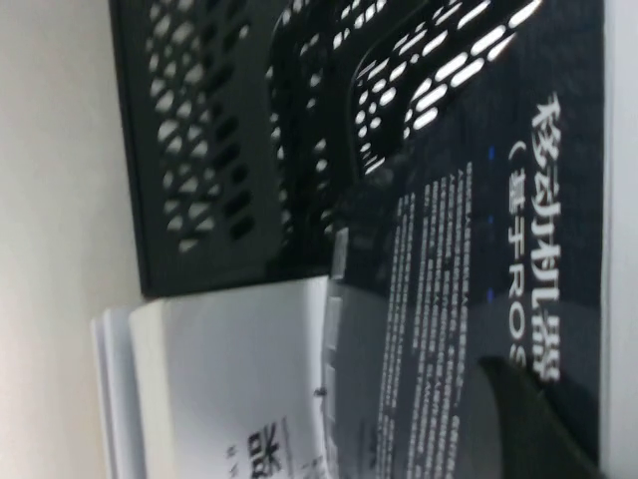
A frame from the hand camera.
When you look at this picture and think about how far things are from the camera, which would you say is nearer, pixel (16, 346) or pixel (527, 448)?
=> Pixel (527, 448).
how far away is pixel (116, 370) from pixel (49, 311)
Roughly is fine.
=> Roughly 8 centimeters.
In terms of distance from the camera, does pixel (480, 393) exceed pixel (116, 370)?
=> No.
